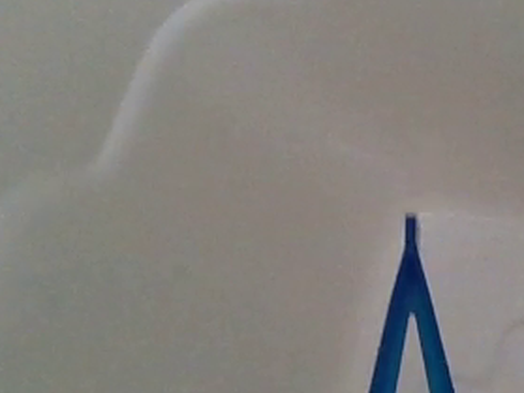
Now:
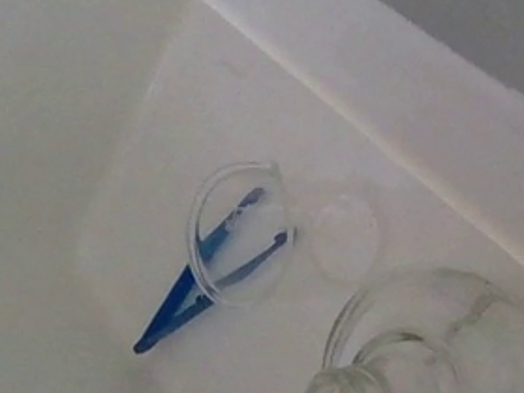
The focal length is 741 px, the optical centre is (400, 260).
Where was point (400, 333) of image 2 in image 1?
out of view
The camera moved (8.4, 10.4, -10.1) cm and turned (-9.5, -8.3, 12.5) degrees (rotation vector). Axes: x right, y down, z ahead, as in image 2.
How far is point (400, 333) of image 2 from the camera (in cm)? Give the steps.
In image 1: out of view, so can't triangulate
Depth by eye ≈ 27.1 cm
